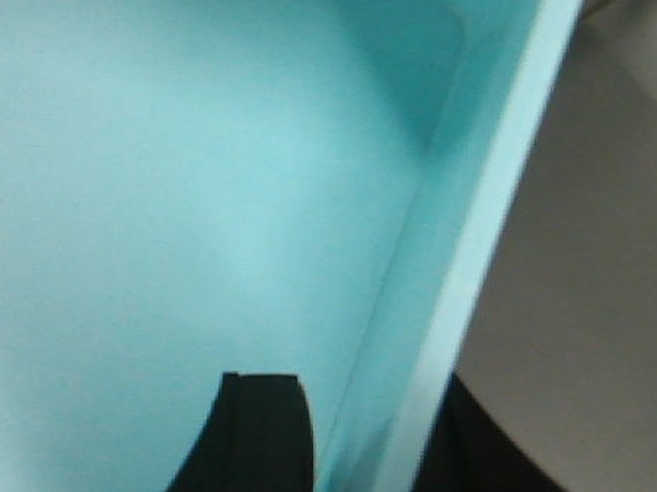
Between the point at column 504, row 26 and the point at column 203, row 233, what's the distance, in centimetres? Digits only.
8.6
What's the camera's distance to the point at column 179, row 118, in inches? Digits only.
7.0
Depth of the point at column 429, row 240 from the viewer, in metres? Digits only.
0.127
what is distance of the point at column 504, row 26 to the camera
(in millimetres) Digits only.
132
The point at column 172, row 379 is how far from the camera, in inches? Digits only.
7.1
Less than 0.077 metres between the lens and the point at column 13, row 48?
No.
